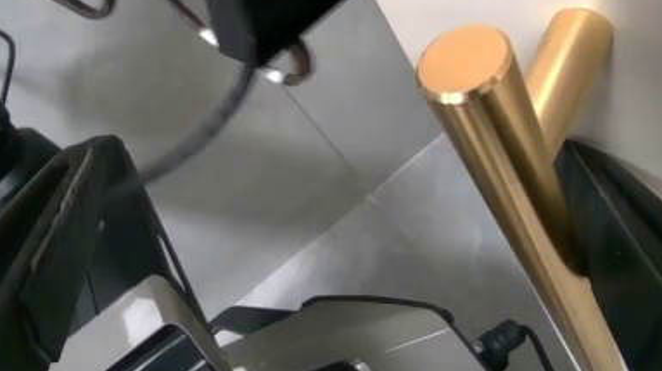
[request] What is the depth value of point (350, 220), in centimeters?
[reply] 89.4
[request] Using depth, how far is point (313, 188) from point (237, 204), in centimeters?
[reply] 11.3
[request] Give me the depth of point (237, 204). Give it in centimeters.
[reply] 79.2
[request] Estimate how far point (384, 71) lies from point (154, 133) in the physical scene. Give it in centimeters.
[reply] 29.7
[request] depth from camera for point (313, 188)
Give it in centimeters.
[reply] 82.4
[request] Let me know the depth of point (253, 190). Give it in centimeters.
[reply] 78.5
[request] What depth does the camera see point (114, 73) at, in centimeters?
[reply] 59.4
